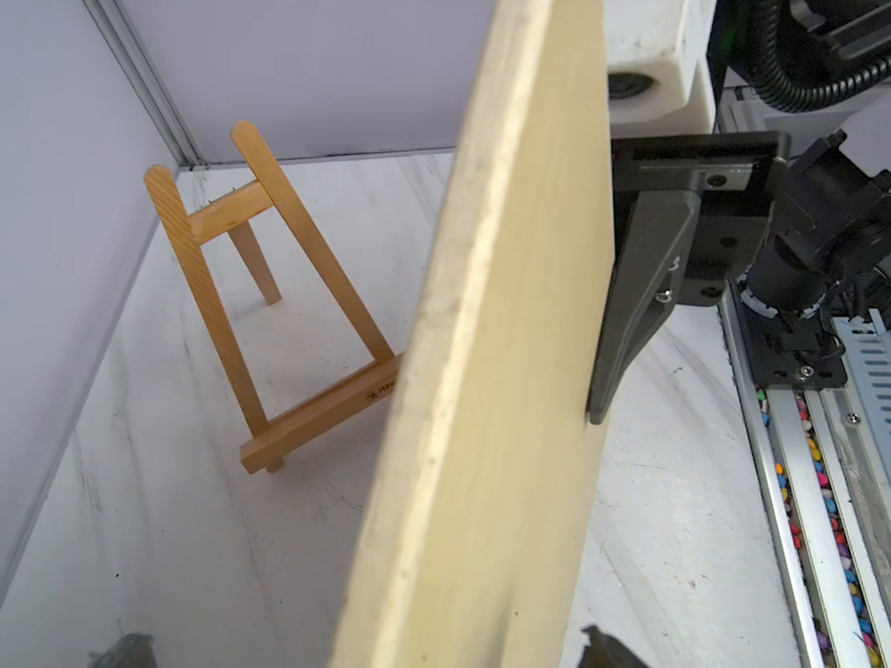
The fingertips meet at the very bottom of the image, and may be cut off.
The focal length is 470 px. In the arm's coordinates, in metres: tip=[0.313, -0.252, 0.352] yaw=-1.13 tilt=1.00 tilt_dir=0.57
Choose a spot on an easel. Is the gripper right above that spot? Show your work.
Easel: at (326, 416)
Spot straight below the gripper: (376, 661)
Gap right in the picture ≈ -0.104 m
Gap up in the picture ≈ 0.204 m
Picture right, in the arm's axes = (cos(yaw), sin(yaw)) = (cos(-1.13), sin(-1.13)) = (0.427, -0.904)
Picture up, in the arm's axes = (-sin(yaw), cos(yaw)) = (0.904, 0.427)
Move = gap right × picture right + gap up × picture up = -0.104 × (0.427, -0.904) + 0.204 × (0.904, 0.427) = (0.140, 0.181) m
New position = tip + move = (0.313, -0.252) + (0.140, 0.181) = (0.453, -0.071) m
Length of the move = √(0.140² + 0.181²) = 0.229 m
Lined up (within 0.02 m)? 0.229 ≥ 0.02, so no
